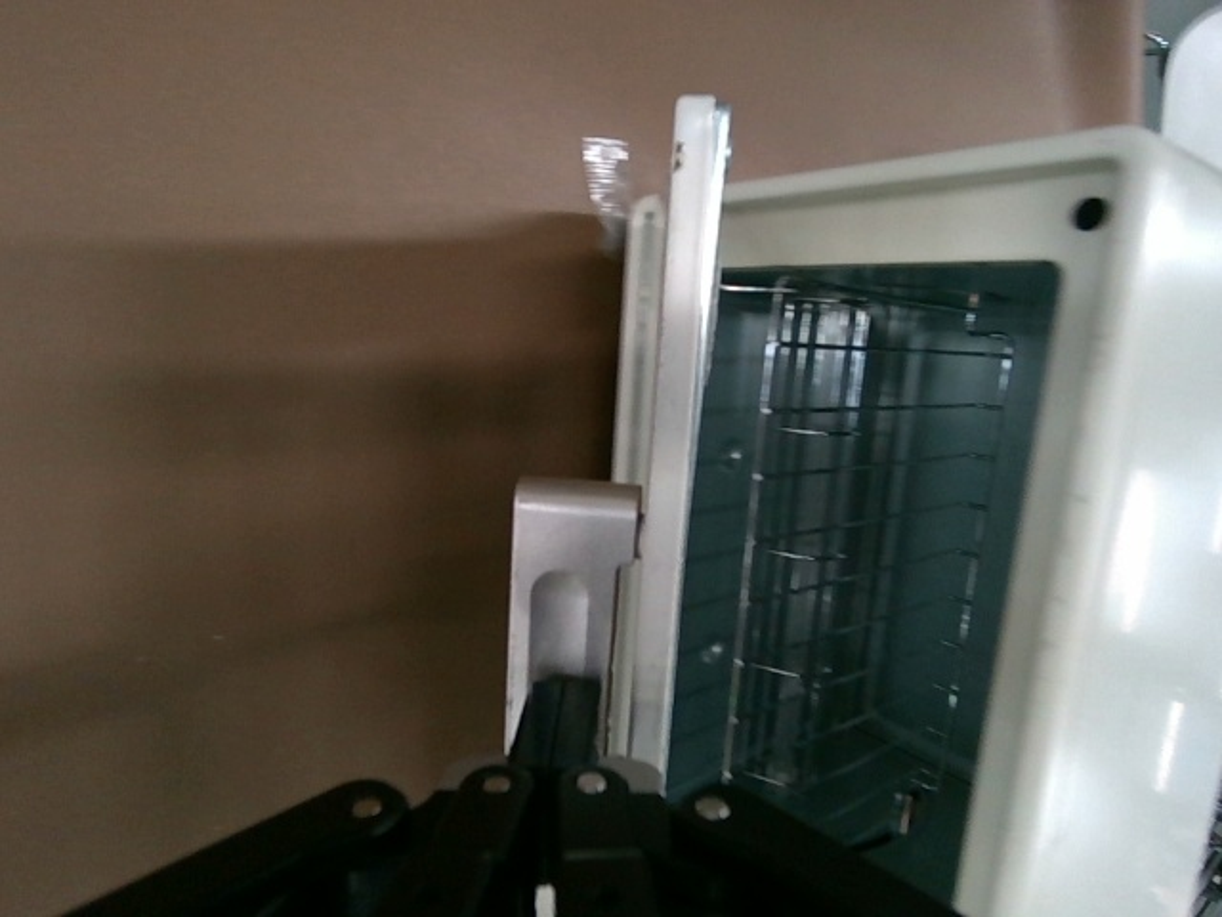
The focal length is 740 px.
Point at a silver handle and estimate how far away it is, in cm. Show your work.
Pixel: (573, 553)
Endpoints: (509, 613), (612, 619)
Apparent span = √((612 - 509)² + (619 - 613)²) = 103 px
Actual span ≈ 2.2 cm
Depth = focal length · actual span / apparent span = 740 · 2.2 / 103 = 15.8 cm
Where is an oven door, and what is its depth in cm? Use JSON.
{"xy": [669, 344], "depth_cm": 13.5}
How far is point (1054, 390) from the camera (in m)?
0.169
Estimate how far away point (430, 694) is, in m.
0.310
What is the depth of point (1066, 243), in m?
0.165
